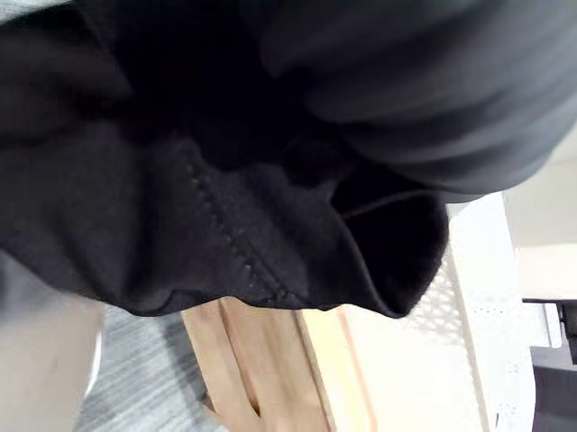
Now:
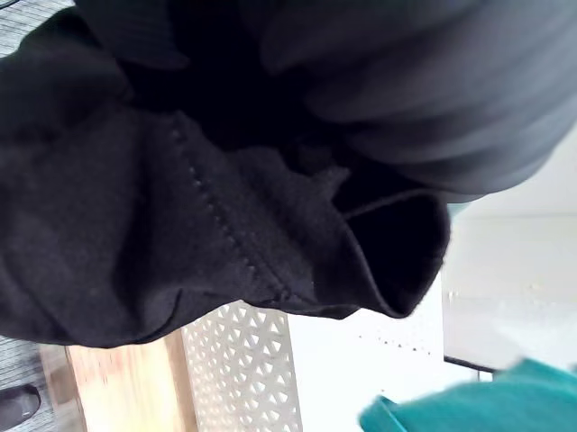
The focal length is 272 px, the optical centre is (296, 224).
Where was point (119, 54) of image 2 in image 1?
on the gripper
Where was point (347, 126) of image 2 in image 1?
on the gripper
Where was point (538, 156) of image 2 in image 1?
on the gripper
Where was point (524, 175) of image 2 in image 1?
on the gripper
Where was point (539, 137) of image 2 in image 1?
on the gripper
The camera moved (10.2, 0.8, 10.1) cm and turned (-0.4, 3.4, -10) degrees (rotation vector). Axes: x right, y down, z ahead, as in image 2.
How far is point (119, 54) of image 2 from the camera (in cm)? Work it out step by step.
Match in image 1: it moves with the camera, so can't triangulate
Depth by eye ≈ 6.2 cm
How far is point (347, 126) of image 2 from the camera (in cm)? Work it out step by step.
Match in image 1: it moves with the camera, so can't triangulate
Depth by eye ≈ 6.7 cm
